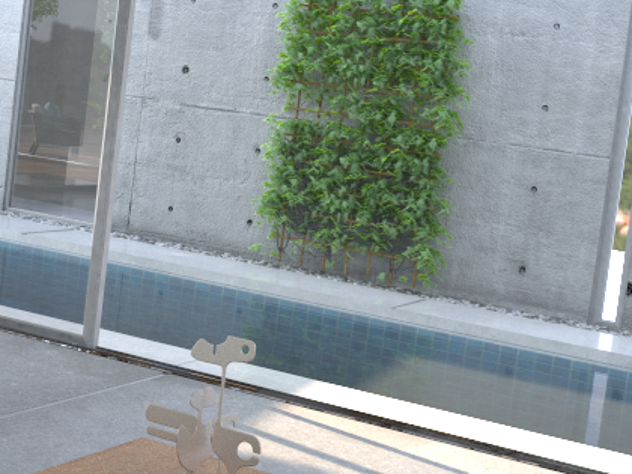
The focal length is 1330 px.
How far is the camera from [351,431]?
629 centimetres

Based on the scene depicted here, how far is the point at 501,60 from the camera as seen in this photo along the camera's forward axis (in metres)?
10.5

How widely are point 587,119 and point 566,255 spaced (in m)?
1.04

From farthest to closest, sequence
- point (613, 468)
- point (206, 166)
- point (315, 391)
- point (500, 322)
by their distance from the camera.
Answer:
1. point (206, 166)
2. point (500, 322)
3. point (315, 391)
4. point (613, 468)

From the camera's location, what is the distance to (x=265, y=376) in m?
7.18

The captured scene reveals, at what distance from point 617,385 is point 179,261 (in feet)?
12.6

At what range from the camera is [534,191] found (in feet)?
34.2

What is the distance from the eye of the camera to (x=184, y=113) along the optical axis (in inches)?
462

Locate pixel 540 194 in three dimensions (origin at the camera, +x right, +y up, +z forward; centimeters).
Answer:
(171, 33, 1040)

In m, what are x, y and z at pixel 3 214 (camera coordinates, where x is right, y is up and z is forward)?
(-1.78, 0.13, 7.50)

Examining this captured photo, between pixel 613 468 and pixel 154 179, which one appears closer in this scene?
pixel 613 468

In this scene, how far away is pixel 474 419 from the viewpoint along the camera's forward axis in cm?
687

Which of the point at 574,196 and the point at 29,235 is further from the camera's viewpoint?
the point at 574,196

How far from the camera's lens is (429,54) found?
1051cm

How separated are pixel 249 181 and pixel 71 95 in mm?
4310

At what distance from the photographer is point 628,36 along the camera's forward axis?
10.1 metres

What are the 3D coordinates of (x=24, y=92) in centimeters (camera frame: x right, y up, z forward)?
(-164, 81, 739)

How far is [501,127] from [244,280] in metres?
2.33

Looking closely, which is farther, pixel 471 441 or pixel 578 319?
pixel 578 319

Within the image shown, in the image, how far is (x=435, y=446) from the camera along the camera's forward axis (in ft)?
20.5

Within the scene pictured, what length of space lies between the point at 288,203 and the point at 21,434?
5691mm

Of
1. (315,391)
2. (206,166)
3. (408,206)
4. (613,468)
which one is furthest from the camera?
(206,166)

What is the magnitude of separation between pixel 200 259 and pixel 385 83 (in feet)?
6.91
